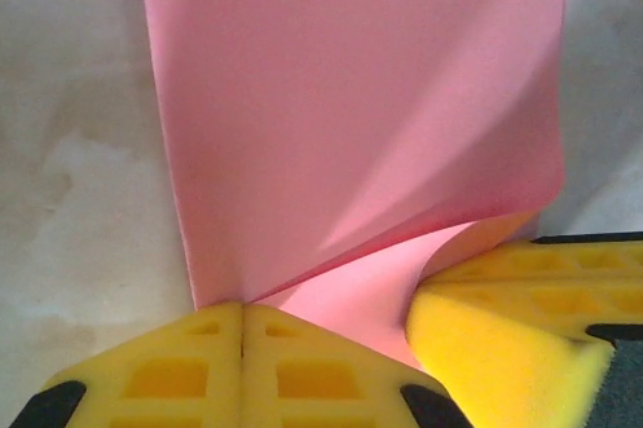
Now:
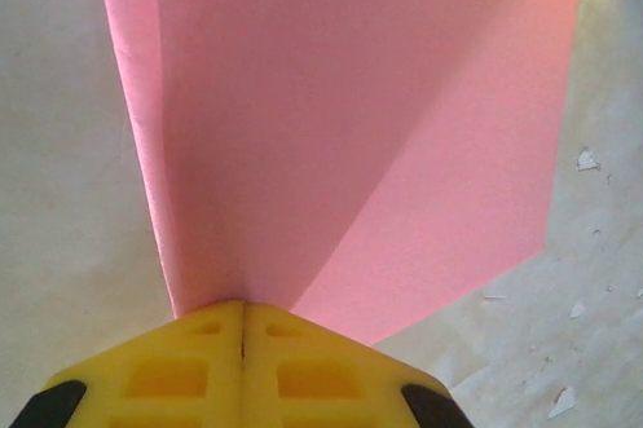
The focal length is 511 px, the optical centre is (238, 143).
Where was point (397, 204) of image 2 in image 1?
hidden
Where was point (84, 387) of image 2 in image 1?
on the gripper
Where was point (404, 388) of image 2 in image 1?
on the gripper
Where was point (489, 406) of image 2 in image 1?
out of view
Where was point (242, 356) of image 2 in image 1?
on the gripper
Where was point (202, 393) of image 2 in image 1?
on the gripper
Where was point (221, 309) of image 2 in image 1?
on the gripper
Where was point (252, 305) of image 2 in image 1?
on the gripper
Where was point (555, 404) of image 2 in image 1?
out of view
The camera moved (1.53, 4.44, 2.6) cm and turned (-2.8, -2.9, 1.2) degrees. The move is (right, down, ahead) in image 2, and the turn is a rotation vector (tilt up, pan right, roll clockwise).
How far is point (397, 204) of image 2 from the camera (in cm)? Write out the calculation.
Same point in image 1: hidden, so can't triangulate
Depth ≈ 10.2 cm
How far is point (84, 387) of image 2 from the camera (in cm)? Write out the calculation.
Same point in image 1: it moves with the camera, so can't triangulate
Depth ≈ 6.2 cm
